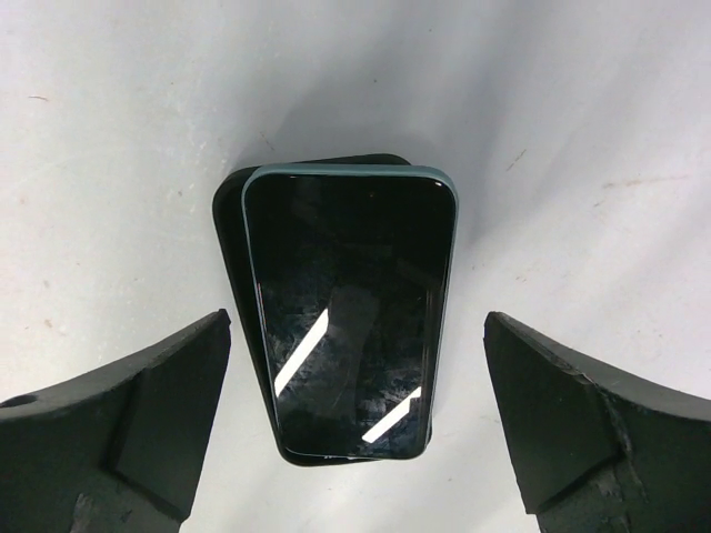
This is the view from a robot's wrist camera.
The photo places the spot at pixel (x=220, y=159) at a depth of 15.3 centimeters.
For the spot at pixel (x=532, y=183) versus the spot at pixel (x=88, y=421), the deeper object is the spot at pixel (x=532, y=183).
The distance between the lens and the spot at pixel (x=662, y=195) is 16.8 centimeters.
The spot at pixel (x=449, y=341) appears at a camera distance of 19.9 centimeters.
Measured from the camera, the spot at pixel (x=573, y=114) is 15.2 centimeters away.
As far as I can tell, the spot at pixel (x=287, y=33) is 13.5 centimeters from the camera.
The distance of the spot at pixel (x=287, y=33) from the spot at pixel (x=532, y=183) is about 10.1 centimeters.
